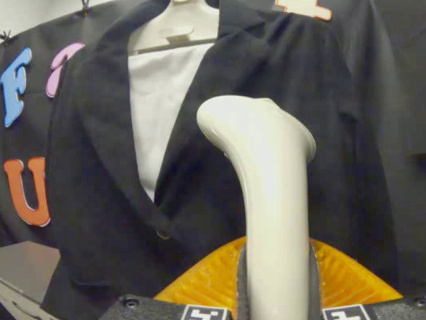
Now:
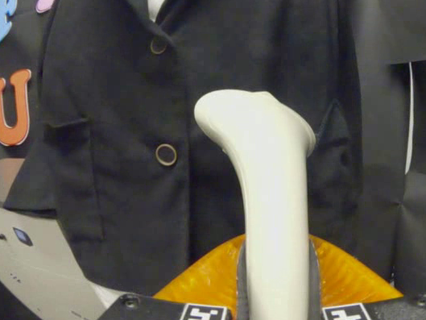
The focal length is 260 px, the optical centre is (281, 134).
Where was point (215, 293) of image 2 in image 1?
on the gripper
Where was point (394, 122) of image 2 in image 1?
[422, 208]
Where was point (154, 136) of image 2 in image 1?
hidden
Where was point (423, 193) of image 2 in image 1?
out of view
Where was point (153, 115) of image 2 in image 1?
hidden
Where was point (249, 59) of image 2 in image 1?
hidden
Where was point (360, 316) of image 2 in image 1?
on the gripper
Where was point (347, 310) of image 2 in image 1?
on the gripper
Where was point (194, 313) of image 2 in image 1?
on the gripper
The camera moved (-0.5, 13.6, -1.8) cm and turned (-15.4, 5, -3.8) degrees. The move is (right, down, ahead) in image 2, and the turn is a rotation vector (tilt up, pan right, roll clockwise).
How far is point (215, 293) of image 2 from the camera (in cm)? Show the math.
In image 1: it moves with the camera, so can't triangulate
Depth by eye: about 8.1 cm
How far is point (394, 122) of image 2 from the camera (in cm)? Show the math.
In image 1: (422, 208)
Lens distortion: too large to triangulate
Depth by eye: about 80.5 cm
